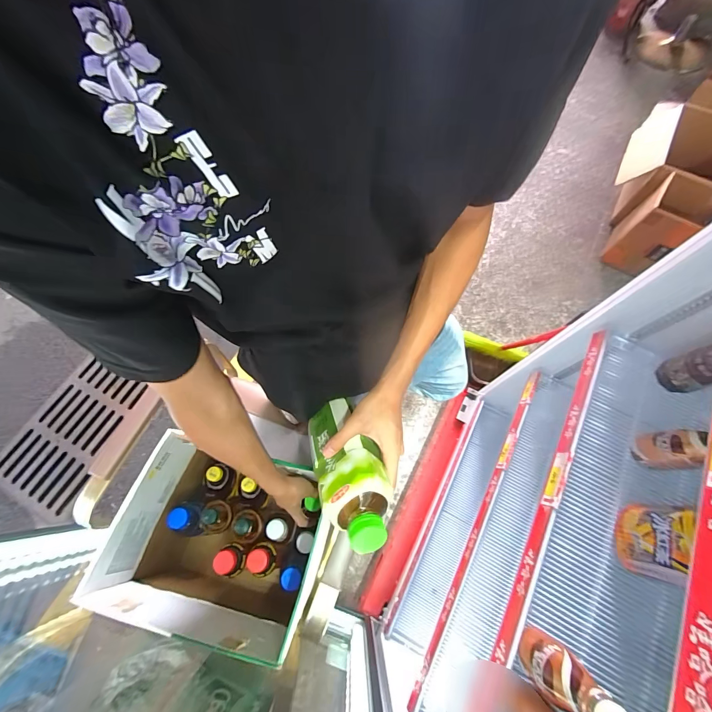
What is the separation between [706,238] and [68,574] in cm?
162.1

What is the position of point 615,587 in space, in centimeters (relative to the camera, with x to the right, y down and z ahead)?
(38.9, 34.7, 48.9)

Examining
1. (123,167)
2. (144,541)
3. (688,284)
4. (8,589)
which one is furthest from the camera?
(8,589)

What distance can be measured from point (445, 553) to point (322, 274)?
1.07 meters

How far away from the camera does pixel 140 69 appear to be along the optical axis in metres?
0.13

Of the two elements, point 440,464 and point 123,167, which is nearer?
point 123,167

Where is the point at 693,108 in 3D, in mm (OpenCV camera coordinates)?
(1794, -1315, 1734)

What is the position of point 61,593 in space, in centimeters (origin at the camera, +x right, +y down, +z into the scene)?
(-131.3, 106.0, 145.4)

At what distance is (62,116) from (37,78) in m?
0.01

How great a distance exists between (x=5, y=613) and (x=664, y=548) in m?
2.34

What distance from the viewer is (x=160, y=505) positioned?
0.67 meters

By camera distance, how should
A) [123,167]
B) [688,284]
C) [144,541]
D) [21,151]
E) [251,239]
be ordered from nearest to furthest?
[21,151]
[123,167]
[251,239]
[688,284]
[144,541]

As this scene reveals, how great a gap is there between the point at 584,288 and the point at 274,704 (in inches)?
82.16

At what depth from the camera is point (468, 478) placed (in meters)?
1.12

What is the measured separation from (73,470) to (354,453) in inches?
75.25

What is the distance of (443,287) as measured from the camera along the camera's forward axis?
43.0 cm

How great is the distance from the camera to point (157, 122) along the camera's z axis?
14.8 centimetres

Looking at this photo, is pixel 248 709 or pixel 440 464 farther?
pixel 440 464

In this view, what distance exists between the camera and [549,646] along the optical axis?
1.326 ft

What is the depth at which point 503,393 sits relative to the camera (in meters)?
1.18

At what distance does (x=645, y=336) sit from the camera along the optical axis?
2.004 feet

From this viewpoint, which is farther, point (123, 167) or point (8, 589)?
point (8, 589)

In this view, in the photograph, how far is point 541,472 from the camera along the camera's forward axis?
31.87 inches
